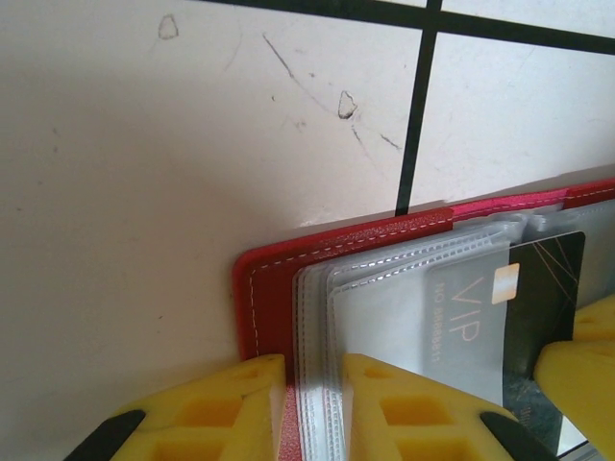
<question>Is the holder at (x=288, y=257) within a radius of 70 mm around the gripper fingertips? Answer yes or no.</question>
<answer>yes</answer>
